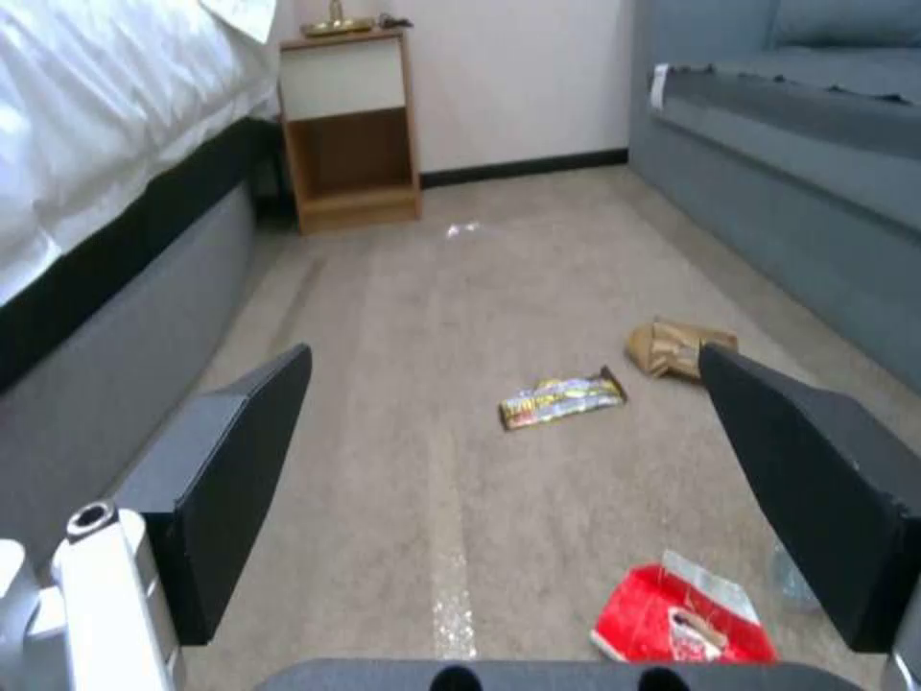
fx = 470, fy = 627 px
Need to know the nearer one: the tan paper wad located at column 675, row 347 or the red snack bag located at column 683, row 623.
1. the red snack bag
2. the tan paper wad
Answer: 1
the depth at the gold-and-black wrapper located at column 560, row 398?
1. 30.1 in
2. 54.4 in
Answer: 1
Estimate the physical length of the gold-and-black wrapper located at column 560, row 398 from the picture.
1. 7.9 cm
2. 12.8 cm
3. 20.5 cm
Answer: 3
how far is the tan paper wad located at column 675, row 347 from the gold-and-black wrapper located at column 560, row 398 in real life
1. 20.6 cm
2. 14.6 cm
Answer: 1
